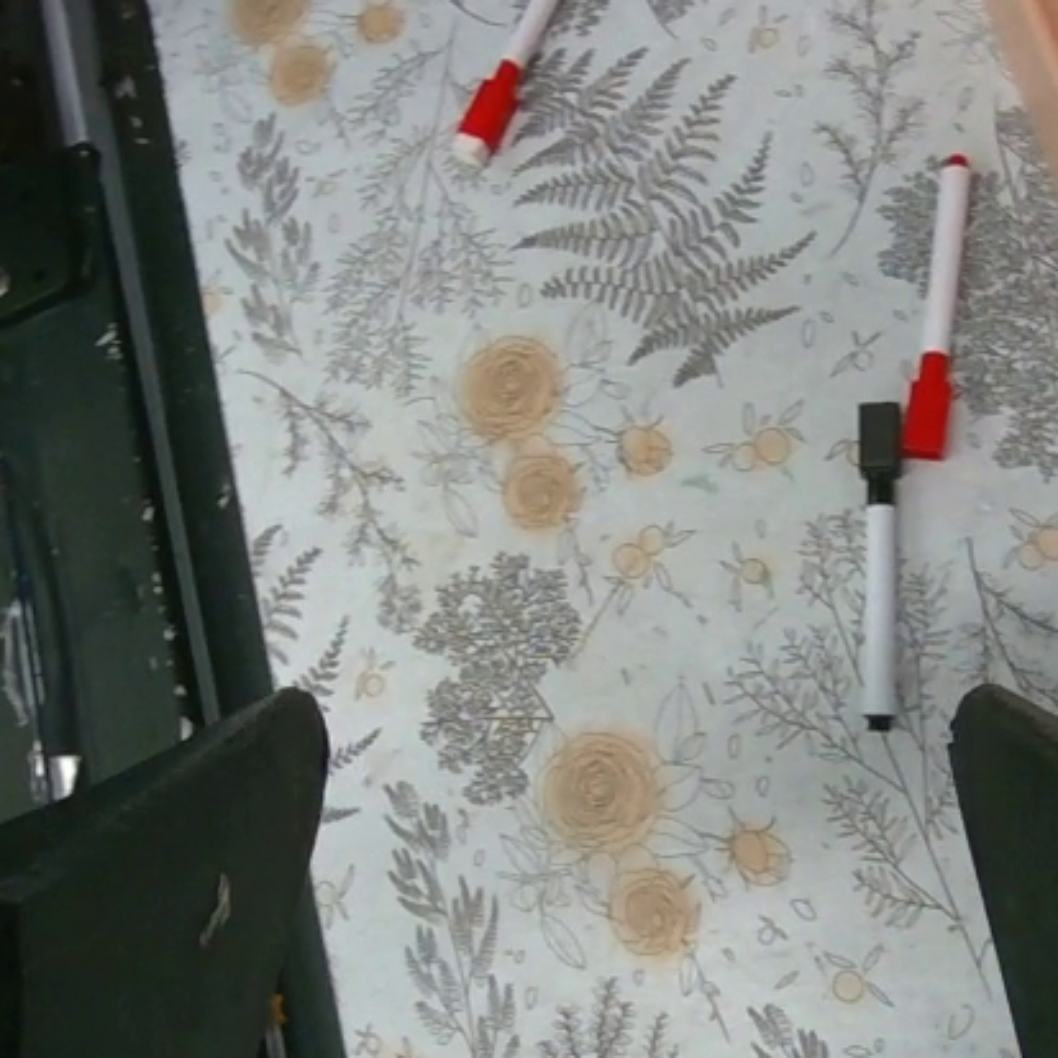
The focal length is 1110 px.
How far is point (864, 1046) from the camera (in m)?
0.330
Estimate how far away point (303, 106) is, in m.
0.449
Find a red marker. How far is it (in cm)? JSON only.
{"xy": [493, 103], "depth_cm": 41.3}
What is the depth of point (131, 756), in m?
0.409
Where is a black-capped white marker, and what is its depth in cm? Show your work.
Pixel: (877, 411)
Edge pixels: (879, 403), (879, 731)
Apparent size = 731 - 403 = 328 px
Real size ≈ 10.4 cm
Depth = focal length · real size / apparent size = 1110 · 10.4 / 328 = 35.2 cm
